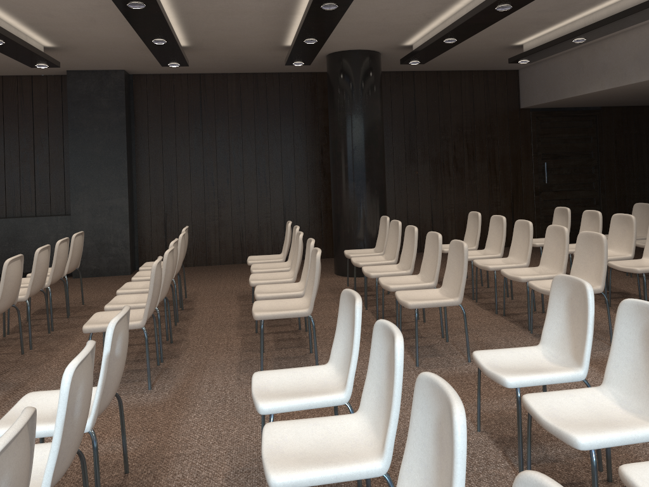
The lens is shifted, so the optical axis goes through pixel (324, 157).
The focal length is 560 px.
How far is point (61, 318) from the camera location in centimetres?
604

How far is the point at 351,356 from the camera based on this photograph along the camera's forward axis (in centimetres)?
263

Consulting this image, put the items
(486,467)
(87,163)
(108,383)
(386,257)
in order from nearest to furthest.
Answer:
(108,383) → (486,467) → (386,257) → (87,163)

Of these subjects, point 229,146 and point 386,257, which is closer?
point 386,257

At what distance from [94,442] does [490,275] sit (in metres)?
6.03

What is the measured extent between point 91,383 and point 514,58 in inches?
277

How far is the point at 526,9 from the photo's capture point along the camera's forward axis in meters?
5.96

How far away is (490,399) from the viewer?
3597 mm

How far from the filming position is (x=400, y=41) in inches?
288

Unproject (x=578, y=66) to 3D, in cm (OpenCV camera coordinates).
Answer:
(376, -134, 822)

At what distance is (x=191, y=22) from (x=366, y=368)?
395 centimetres

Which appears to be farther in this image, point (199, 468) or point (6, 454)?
point (199, 468)

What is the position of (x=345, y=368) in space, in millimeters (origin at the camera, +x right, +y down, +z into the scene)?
(104, 1070, 2818)

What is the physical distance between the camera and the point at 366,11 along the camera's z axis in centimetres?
581

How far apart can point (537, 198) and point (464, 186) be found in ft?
4.51

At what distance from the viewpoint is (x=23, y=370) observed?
4457mm

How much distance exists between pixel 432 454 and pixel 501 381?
1.23m

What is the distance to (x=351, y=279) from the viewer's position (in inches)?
298

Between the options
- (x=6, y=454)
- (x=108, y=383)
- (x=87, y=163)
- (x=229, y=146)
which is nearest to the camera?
(x=6, y=454)

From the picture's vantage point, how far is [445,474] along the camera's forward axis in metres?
1.57

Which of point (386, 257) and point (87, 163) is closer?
point (386, 257)

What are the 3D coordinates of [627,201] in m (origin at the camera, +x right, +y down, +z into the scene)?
(5.58, 0.80, 10.23)

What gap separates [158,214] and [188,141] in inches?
49.7
